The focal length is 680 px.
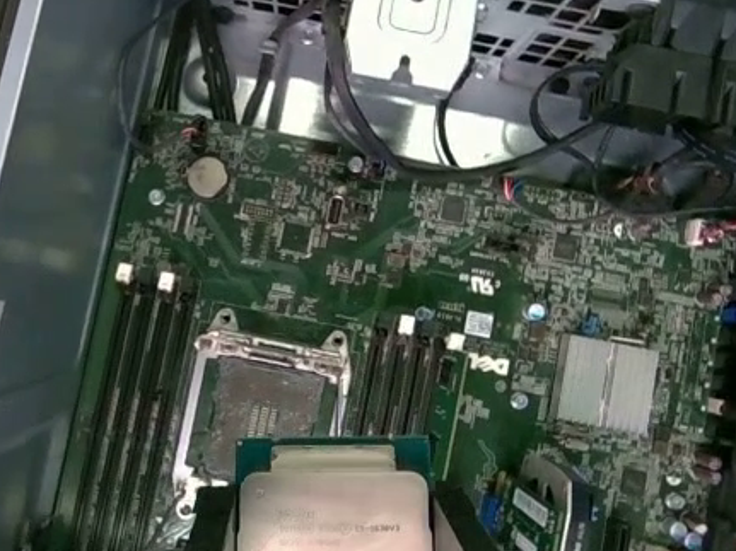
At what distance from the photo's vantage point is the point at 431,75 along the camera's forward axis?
0.857ft

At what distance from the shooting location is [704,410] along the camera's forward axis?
0.351 metres

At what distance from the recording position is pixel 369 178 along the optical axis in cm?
33.9

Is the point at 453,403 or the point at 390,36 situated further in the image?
the point at 453,403

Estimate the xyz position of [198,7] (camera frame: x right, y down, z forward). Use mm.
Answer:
(-87, -138, 336)

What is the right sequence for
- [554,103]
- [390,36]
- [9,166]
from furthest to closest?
[554,103], [390,36], [9,166]

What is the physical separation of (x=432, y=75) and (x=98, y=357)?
0.671 feet

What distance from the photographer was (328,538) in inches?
5.98

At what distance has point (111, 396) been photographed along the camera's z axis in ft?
1.052

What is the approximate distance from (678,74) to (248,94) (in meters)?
0.201

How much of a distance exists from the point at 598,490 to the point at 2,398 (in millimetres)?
273

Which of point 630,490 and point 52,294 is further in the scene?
point 630,490

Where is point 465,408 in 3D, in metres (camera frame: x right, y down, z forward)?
(0.046, 0.064, 0.340)

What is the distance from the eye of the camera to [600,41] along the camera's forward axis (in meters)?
0.317

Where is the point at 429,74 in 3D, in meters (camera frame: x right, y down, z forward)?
(0.023, -0.078, 0.261)

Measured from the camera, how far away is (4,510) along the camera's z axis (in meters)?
0.267

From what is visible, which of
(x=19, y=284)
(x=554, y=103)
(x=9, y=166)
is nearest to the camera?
(x=9, y=166)

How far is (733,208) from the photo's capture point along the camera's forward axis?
325 mm

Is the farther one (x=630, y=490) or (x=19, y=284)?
(x=630, y=490)

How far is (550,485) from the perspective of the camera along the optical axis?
288mm

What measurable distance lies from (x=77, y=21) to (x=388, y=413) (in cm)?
21.8

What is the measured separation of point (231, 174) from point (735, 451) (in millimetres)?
268

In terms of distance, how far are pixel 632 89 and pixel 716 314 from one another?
13.9 cm
